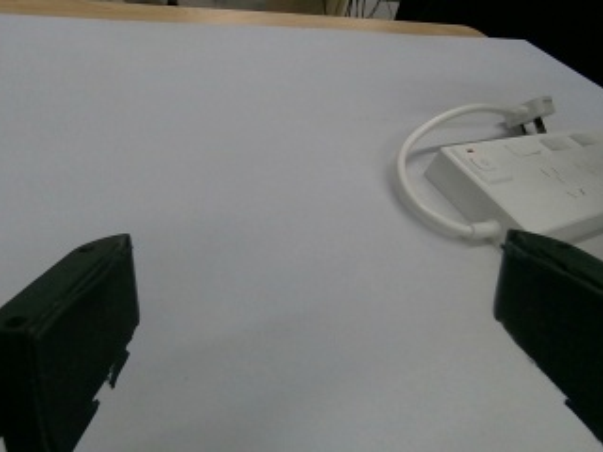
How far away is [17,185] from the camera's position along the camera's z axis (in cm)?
20.2

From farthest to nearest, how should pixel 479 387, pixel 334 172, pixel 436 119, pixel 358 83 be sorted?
pixel 358 83 > pixel 436 119 > pixel 334 172 > pixel 479 387

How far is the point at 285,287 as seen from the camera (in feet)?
0.668

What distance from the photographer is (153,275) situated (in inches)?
7.39

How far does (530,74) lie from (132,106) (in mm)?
499

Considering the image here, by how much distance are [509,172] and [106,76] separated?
0.296 metres

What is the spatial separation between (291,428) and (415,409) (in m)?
0.056

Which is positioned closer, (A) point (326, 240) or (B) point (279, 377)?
(B) point (279, 377)

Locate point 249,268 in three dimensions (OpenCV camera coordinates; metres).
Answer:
(-0.027, 0.021, 0.206)

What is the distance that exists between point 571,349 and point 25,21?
41.1cm

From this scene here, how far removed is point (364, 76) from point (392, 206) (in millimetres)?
190

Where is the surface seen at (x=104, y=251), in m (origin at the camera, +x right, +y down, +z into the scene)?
(-0.038, 0.005, 0.077)

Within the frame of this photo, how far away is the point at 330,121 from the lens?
328 millimetres

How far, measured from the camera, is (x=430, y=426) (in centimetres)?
17.4

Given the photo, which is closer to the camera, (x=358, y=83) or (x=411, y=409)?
(x=411, y=409)

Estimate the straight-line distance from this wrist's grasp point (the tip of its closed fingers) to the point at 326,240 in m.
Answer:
0.121

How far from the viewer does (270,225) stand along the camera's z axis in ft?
0.756

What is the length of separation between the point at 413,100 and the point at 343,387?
30.0cm

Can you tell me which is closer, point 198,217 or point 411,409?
point 411,409

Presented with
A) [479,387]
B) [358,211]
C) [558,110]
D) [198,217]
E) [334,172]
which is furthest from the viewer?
[558,110]

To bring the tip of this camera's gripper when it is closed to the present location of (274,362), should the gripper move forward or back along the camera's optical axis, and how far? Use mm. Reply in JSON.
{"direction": "forward", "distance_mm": 60}

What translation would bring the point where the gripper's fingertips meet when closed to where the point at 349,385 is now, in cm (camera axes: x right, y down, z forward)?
(1.9, 6.1, 6.3)

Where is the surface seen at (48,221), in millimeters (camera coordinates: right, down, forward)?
(-125, -2, 192)

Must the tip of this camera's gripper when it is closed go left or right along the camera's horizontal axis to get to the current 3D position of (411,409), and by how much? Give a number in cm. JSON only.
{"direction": "right", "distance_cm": 4.5}

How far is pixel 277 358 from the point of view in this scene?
0.578 ft

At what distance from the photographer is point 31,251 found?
7.04 inches

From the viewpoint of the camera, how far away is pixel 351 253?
0.232 metres
